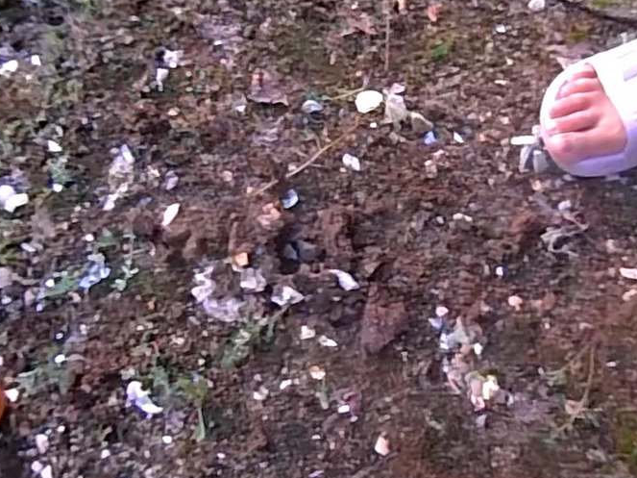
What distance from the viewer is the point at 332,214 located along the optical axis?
49.3cm

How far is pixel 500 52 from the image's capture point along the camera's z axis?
0.557 metres

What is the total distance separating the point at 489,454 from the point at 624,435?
0.363 feet

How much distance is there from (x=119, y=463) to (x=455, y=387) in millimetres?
278

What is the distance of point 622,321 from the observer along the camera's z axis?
0.481 m

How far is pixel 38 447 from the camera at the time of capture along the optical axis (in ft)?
1.520

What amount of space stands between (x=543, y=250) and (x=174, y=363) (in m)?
0.340

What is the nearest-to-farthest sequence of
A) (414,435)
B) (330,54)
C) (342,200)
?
1. (414,435)
2. (342,200)
3. (330,54)

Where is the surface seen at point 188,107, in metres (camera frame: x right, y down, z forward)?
(-0.126, -0.128, 0.553)

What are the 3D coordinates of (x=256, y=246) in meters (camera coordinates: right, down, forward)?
(-0.054, 0.006, 0.496)

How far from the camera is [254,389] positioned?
474mm

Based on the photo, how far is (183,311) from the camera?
1.633ft

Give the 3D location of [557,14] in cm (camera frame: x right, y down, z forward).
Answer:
(24.9, -23.3, 57.0)

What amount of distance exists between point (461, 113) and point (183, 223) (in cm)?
28.2

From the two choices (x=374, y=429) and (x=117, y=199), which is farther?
(x=117, y=199)

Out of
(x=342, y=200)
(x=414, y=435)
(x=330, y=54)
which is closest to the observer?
(x=414, y=435)

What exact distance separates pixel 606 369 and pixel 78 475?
1.439 feet

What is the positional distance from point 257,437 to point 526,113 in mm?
383

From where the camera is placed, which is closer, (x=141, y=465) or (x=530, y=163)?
(x=141, y=465)

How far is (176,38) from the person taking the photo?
0.582 metres

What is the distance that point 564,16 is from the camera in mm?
568

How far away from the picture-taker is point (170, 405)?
47.3 centimetres

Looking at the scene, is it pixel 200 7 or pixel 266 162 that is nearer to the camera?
pixel 266 162
